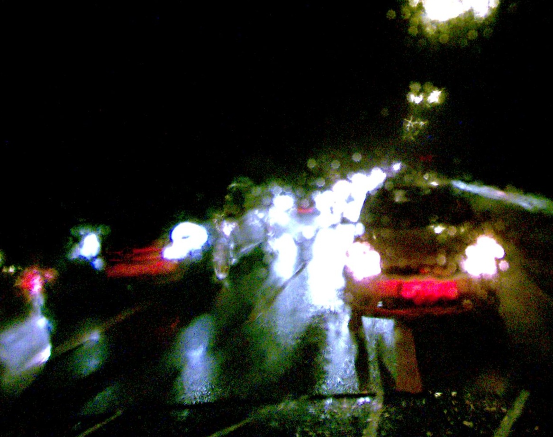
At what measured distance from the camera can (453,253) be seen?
13.2ft

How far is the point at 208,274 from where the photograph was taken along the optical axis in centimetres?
657

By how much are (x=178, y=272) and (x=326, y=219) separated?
811cm

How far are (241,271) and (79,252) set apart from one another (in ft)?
8.63

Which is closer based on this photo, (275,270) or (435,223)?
(435,223)

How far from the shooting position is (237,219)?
7.46 meters

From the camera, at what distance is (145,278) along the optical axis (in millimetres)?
6189

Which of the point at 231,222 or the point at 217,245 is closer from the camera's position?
the point at 217,245

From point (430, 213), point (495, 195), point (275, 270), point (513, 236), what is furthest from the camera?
point (495, 195)

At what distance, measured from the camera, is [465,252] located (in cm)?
407

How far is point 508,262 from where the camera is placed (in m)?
7.04

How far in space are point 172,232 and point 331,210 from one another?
8.09 m

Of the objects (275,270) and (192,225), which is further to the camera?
(275,270)

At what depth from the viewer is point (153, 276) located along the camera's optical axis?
245 inches

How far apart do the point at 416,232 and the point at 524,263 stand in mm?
2587

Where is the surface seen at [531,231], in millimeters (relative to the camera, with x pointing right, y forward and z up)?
(5837, 9090, -362)

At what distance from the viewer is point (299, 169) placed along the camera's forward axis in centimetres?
6196

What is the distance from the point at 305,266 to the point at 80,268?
3.51m

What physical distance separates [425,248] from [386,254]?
406mm

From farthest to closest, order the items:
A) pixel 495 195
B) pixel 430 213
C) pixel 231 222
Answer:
pixel 495 195
pixel 231 222
pixel 430 213

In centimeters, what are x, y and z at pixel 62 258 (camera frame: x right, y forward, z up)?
(-256, 619, -46)

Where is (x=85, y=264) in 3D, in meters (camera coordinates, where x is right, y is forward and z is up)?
(-2.52, 6.75, -0.59)

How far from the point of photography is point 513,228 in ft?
32.4
